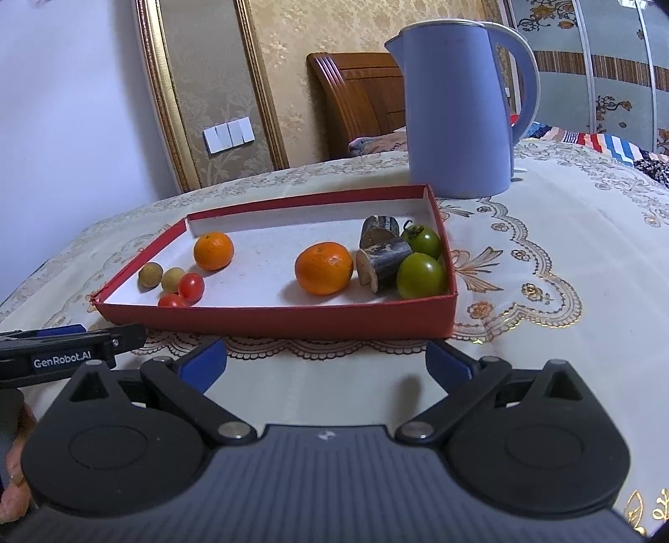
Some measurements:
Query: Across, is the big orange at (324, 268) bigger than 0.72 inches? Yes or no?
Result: yes
